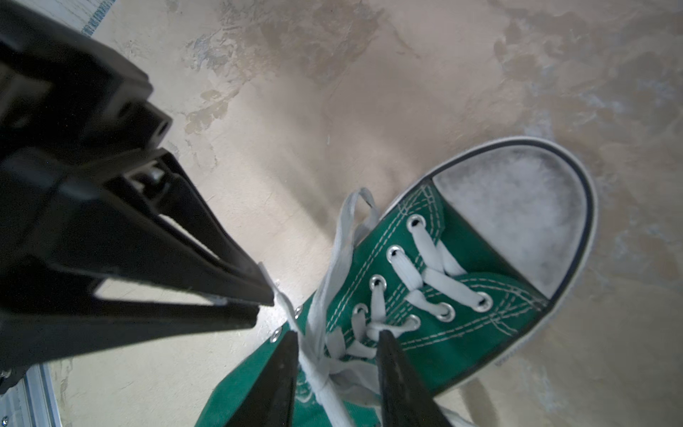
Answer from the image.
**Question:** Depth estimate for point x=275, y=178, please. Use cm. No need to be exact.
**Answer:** The camera's distance to point x=275, y=178 comes out to 21 cm.

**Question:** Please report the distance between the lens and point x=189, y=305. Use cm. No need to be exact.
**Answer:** Point x=189, y=305 has a depth from the camera of 10 cm.

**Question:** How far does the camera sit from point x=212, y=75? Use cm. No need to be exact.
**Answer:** In camera coordinates, point x=212, y=75 has a depth of 26 cm.

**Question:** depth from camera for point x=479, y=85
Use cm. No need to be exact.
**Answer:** Relative to the camera, point x=479, y=85 sits at a depth of 16 cm.

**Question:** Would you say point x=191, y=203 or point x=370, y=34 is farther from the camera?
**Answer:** Of point x=191, y=203 and point x=370, y=34, the one farther from the camera is point x=370, y=34.

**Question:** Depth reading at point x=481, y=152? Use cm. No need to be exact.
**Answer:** From where the picture was taken, point x=481, y=152 is about 12 cm away.

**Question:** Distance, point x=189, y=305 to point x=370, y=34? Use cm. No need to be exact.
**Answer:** Measured point to point, point x=189, y=305 and point x=370, y=34 are 22 cm apart.

